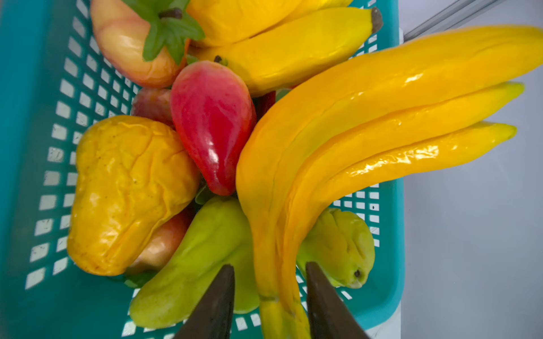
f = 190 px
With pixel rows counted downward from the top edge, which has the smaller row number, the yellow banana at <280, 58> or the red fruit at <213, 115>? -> The yellow banana
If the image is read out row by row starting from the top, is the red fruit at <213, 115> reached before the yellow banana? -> No
